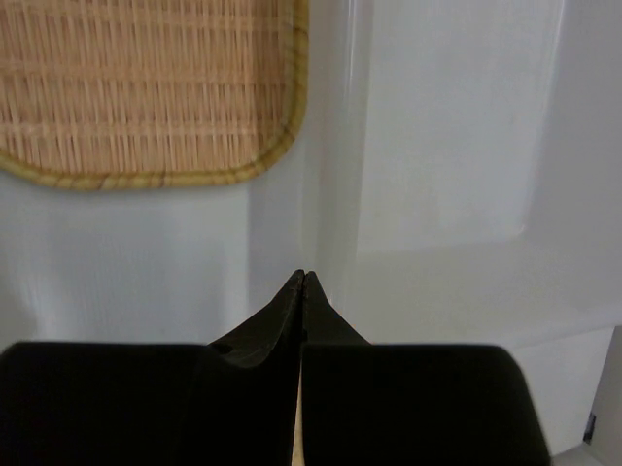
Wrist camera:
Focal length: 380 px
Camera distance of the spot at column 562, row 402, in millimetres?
about 544 millimetres

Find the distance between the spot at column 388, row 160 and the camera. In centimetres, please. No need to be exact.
about 31 centimetres

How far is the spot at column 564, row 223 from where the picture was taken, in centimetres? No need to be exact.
about 37 centimetres

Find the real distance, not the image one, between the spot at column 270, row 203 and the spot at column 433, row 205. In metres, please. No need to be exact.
about 0.15 metres

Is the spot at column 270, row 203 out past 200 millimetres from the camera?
yes

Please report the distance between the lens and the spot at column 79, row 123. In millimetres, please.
about 219 millimetres

